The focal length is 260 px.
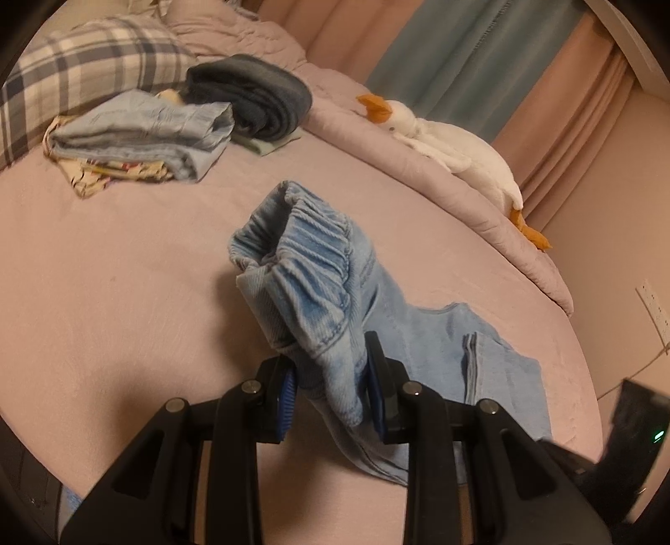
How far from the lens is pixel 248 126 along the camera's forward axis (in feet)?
1.016

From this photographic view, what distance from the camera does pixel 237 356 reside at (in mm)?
153

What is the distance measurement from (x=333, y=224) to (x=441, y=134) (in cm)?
80.6

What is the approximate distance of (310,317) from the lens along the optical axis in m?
0.092

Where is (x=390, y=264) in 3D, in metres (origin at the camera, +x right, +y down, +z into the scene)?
(0.064, -0.012, 0.311)

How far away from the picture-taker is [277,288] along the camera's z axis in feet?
0.303

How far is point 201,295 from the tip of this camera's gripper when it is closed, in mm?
106

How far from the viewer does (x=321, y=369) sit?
0.093 metres

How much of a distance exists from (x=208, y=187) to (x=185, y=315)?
0.159 meters

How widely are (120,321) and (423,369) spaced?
24.0cm

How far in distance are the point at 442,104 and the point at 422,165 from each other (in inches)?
32.43

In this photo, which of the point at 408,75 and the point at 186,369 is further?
the point at 408,75

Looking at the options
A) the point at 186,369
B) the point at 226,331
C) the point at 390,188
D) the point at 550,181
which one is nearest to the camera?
the point at 186,369

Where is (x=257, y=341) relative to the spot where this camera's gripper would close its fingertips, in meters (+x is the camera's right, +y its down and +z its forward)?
(-0.055, 0.011, 0.036)

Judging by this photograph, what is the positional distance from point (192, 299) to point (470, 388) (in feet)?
0.861

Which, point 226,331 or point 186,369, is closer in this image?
point 186,369

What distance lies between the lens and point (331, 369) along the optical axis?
91 millimetres

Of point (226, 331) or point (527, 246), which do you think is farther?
point (527, 246)

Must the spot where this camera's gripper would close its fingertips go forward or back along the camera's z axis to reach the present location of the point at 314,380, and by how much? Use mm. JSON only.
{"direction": "back", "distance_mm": 29}

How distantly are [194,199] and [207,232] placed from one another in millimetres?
49

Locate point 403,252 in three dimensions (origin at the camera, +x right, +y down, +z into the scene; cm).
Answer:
(9.1, -3.0, 34.7)

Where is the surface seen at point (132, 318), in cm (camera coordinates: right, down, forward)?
(-13.5, 2.9, 12.8)

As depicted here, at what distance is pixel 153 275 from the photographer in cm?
15.5

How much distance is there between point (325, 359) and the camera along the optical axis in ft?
0.298

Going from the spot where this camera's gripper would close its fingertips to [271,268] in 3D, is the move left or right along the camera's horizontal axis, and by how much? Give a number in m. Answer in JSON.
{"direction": "left", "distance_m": 0.025}

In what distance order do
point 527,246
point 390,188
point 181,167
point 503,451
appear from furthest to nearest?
point 527,246 > point 390,188 > point 181,167 > point 503,451

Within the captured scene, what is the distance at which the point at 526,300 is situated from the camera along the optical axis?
0.509 meters
